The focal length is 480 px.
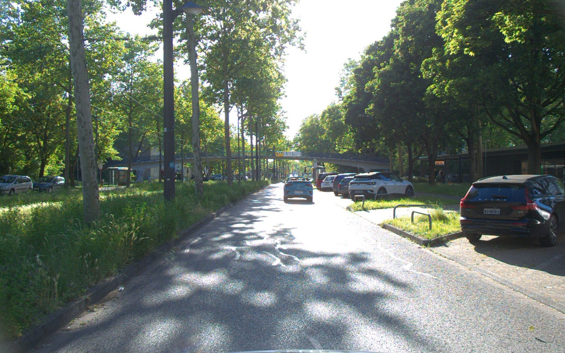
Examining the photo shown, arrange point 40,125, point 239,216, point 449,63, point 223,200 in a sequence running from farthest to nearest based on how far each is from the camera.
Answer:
point 40,125 > point 449,63 > point 223,200 > point 239,216

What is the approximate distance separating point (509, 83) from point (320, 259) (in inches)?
728

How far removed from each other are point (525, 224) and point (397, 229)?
13.7 feet

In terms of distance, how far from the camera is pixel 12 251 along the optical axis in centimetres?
544

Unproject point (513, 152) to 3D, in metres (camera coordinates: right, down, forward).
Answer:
(23.03, -2.09, 48.36)

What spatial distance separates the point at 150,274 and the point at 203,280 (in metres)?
1.03

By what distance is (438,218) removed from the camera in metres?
13.7

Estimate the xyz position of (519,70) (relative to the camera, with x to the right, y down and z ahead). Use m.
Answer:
(10.37, -4.39, 21.17)

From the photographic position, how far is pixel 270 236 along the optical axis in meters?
12.0

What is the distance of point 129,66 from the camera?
44.8 metres

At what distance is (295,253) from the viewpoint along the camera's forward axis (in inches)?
377

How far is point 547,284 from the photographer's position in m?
6.74

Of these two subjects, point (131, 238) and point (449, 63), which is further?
point (449, 63)

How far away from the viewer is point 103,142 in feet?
201

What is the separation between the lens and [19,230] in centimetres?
720

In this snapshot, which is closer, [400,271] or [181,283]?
[181,283]

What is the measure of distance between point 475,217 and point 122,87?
38.6 m

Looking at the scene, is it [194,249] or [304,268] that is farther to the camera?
[194,249]

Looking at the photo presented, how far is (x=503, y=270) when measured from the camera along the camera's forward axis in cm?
780

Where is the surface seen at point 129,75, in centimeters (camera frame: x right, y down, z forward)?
(-1608, -952, 4837)

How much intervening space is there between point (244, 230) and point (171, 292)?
694 cm

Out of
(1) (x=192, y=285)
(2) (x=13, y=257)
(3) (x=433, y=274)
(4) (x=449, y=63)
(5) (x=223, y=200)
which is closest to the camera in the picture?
(2) (x=13, y=257)

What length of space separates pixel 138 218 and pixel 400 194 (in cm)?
2080
